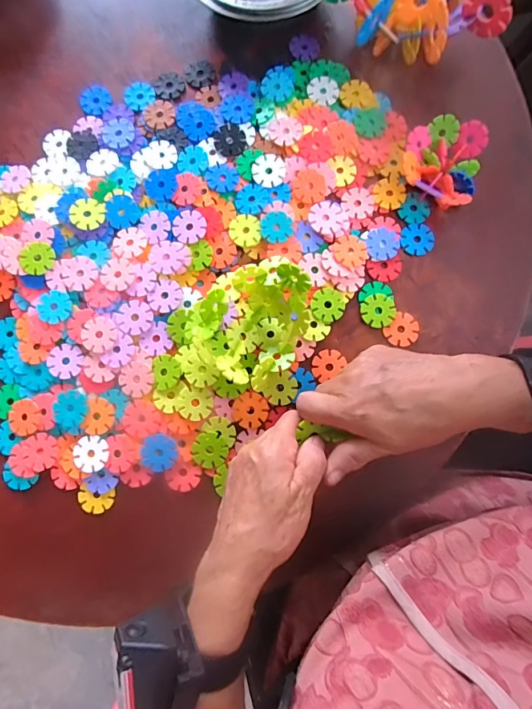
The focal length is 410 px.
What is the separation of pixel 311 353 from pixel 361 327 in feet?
0.172

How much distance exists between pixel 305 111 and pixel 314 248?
0.141 m

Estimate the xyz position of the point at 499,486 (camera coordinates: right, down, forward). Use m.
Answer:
(0.211, 0.119, 0.369)

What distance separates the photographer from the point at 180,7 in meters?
0.435

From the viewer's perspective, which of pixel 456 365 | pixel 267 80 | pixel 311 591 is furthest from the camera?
pixel 267 80

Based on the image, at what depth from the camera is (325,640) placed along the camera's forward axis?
256 mm

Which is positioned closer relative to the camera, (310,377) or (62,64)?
(310,377)

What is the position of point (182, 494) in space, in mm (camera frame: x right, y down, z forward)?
(-73, 123, 358)

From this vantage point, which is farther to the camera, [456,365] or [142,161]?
[142,161]

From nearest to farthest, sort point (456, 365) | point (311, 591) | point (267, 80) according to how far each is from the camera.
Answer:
point (456, 365) < point (311, 591) < point (267, 80)

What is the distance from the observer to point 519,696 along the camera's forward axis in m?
0.195

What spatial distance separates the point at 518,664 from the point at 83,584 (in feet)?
1.052

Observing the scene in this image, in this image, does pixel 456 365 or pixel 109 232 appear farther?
pixel 109 232

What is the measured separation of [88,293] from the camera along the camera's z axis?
0.375m

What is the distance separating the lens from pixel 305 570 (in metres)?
0.371

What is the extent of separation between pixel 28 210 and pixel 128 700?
40.0 cm

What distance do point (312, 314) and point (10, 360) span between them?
0.926 feet

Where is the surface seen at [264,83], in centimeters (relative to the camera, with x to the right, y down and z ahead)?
(-0.1, -27.2, 41.0)

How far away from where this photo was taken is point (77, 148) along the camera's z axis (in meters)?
0.410

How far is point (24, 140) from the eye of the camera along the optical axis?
415 millimetres

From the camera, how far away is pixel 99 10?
43.9cm

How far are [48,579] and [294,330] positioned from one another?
0.303 metres

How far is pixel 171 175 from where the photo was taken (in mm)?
393
